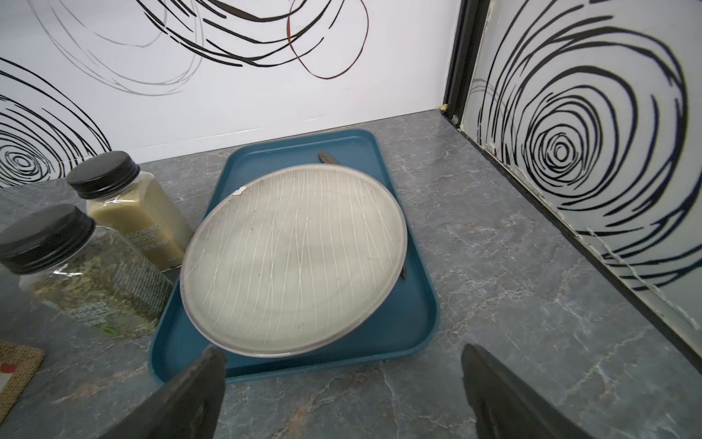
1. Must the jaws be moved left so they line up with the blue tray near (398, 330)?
No
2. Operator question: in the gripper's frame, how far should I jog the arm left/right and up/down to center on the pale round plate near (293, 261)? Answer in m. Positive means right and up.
[-0.05, -0.05]
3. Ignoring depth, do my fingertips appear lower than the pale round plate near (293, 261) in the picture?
Yes
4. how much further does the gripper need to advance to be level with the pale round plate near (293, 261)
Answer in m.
0.12
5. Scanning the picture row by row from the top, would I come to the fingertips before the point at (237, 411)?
Yes
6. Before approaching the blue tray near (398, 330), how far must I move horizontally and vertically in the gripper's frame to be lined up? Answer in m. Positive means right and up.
[0.04, -0.06]
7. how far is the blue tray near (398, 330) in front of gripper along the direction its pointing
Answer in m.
0.07
